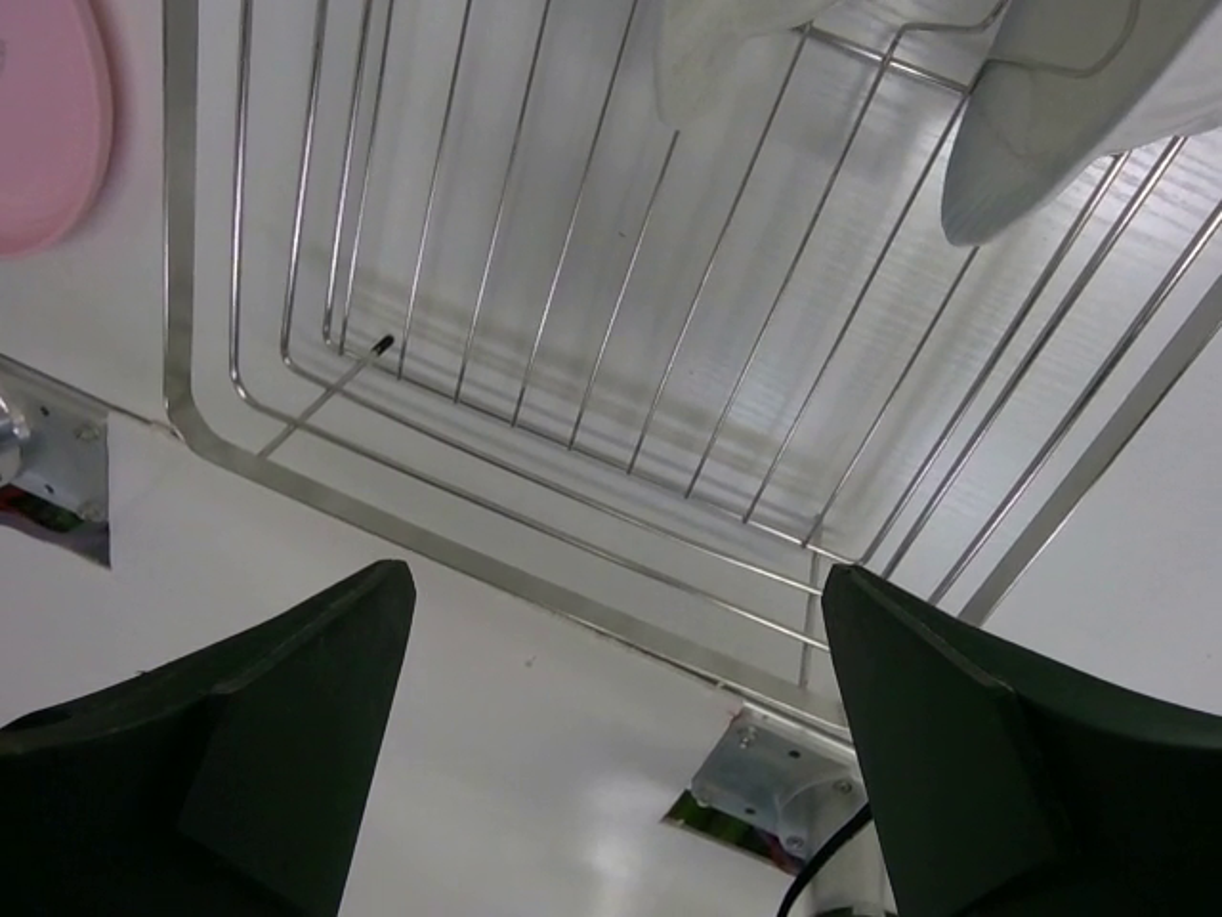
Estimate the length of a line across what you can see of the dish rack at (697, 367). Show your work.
Real size: about 33.6 cm
Edges: (167, 377), (1177, 377)
Size in pixels = 1177 - 167 = 1010 px
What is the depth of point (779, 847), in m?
0.443
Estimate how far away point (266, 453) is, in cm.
40.2
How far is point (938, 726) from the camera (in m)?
0.095
